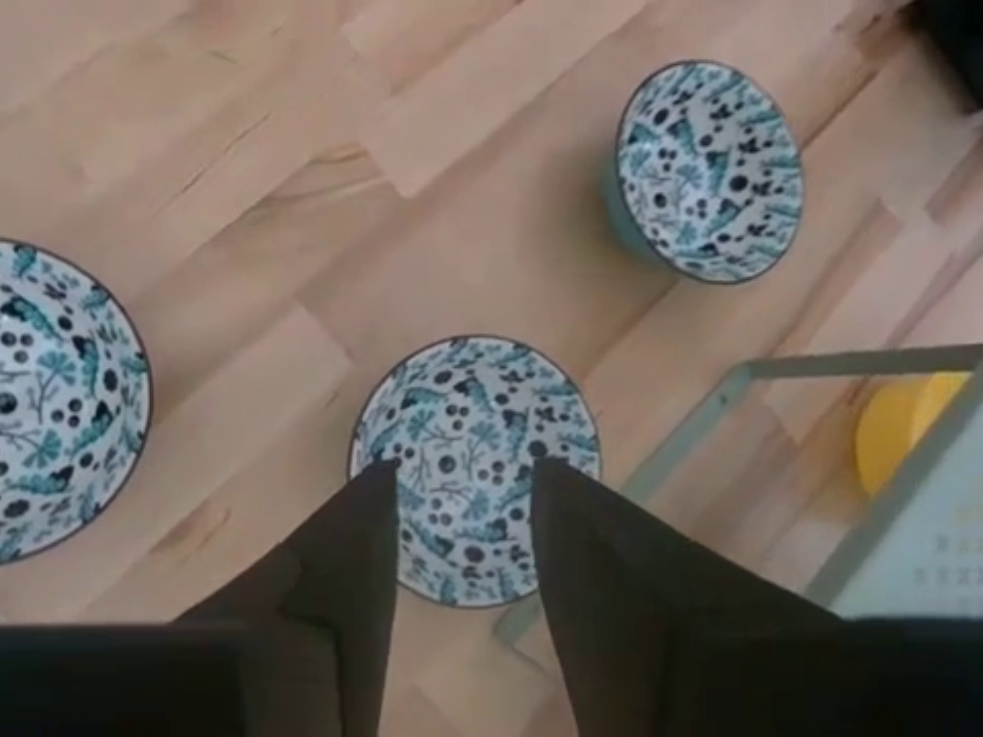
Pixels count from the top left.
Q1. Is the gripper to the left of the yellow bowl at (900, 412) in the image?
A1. yes

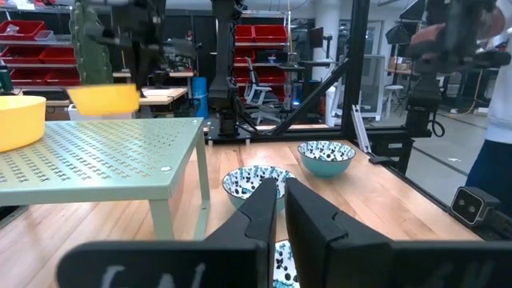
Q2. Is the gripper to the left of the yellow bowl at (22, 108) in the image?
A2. no

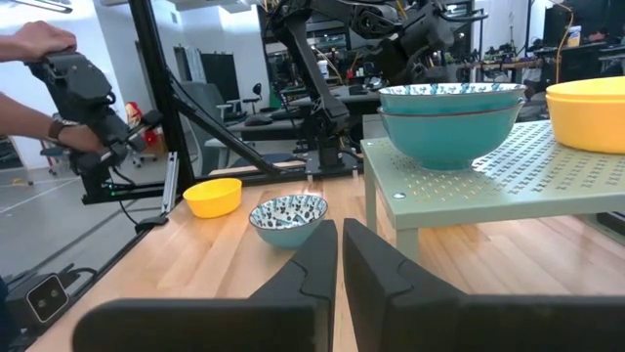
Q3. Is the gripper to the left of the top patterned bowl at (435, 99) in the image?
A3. yes

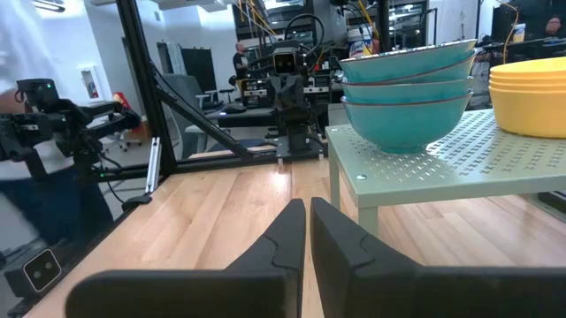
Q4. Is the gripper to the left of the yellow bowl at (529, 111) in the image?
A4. yes

